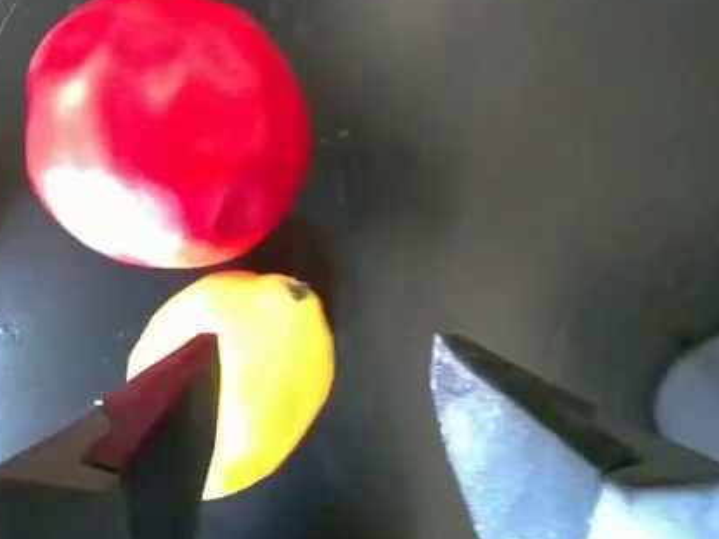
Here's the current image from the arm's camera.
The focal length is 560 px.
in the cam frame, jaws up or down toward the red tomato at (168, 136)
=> up
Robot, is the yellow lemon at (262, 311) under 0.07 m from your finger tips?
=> yes
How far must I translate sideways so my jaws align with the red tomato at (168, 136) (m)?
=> 0.033 m to the left
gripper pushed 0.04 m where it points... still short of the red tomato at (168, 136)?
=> no
